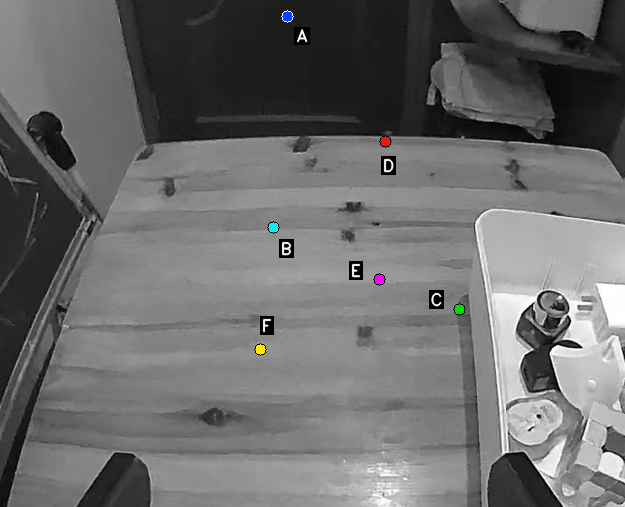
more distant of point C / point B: Point B
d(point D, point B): 21.9 centimeters
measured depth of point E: 49.3 centimeters
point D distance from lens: 67.6 centimeters
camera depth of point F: 43.7 centimeters
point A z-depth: 141.3 centimeters
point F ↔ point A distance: 124.4 centimeters
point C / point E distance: 8.0 centimeters
